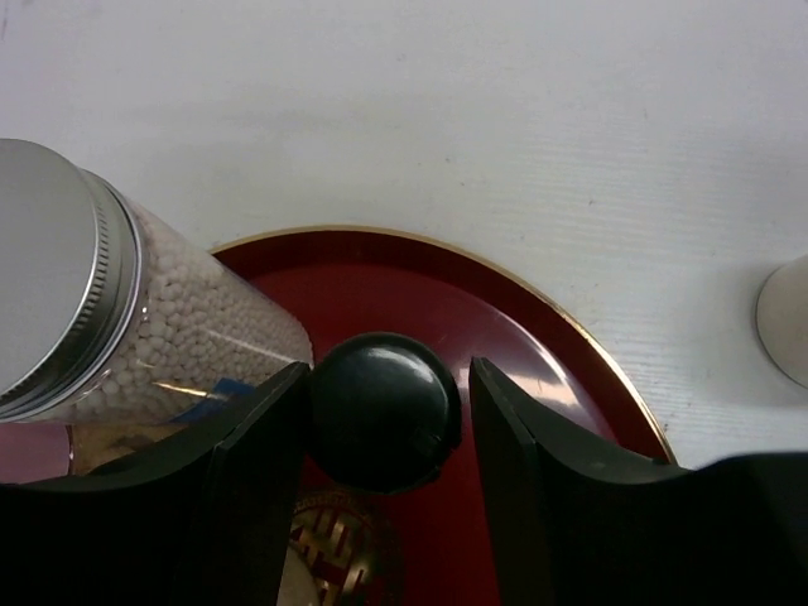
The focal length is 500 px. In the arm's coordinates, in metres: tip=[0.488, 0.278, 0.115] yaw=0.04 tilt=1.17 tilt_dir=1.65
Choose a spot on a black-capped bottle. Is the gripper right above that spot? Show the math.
Black-capped bottle: at (385, 418)
Where the gripper would land: (389, 371)
Offset right in the image: about 0.002 m
Offset up in the image: about -0.015 m
Image right, in the arm's axes = (cos(yaw), sin(yaw)) = (cos(0.04), sin(0.04)) = (0.999, 0.040)
Image up, in the arm's axes = (-sin(yaw), cos(yaw)) = (-0.040, 0.999)
Move = offset right * image right + offset up * image up = 0.002 * (0.999, 0.040) + (-0.015) * (-0.040, 0.999) = (0.003, -0.015) m
Goal = tip + move = (0.488, 0.278) + (0.003, -0.015) = (0.491, 0.263) m
Length of the move = sqrt(0.003^2 + (-0.015)^2) = 0.015 m
Lined up (within 0.02 m)? 0.015 < 0.02, so yes
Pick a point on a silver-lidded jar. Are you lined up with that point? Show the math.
Silver-lidded jar: at (128, 304)
Where the gripper would land: (389, 371)
Offset right in the image: about -0.047 m
Offset up in the image: about 0.006 m
Image right, in the arm's axes = (cos(yaw), sin(yaw)) = (cos(0.04), sin(0.04)) = (0.999, 0.040)
Image up, in the arm's axes = (-sin(yaw), cos(yaw)) = (-0.040, 0.999)
Move = offset right * image right + offset up * image up = -0.047 * (0.999, 0.040) + 0.006 * (-0.040, 0.999) = (-0.047, 0.004) m
Goal = tip + move = (0.488, 0.278) + (-0.047, 0.004) = (0.441, 0.282) m
Length of the move = sqrt((-0.047)^2 + 0.004^2) = 0.047 m
Lined up (within 0.02 m)? 0.047 >= 0.02, so no
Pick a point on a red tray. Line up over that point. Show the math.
Red tray: at (568, 342)
Where the gripper would land: (389, 371)
Offset right in the image: about 0.069 m
Offset up in the image: about 0.022 m
Image right, in the arm's axes = (cos(yaw), sin(yaw)) = (cos(0.04), sin(0.04)) = (0.999, 0.040)
Image up, in the arm's axes = (-sin(yaw), cos(yaw)) = (-0.040, 0.999)
Move = offset right * image right + offset up * image up = 0.069 * (0.999, 0.040) + 0.022 * (-0.040, 0.999) = (0.068, 0.025) m
Goal = tip + move = (0.488, 0.278) + (0.068, 0.025) = (0.556, 0.303) m
Length of the move = sqrt(0.068^2 + 0.025^2) = 0.072 m
Lined up before the move (within 0.02 m)? 0.072 >= 0.02, so no
